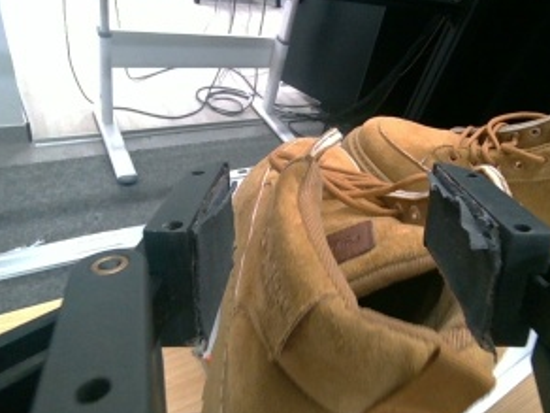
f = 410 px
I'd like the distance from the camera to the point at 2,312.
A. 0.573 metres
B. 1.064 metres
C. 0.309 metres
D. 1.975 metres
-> B
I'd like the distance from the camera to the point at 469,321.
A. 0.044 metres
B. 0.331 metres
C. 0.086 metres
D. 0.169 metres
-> C
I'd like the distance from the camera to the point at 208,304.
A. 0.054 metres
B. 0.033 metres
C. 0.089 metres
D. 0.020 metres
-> C
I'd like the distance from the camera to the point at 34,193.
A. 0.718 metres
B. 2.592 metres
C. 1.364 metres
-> C
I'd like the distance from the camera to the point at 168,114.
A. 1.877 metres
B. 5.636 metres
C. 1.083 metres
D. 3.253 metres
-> A
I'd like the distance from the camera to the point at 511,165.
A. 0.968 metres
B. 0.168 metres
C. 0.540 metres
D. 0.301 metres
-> D
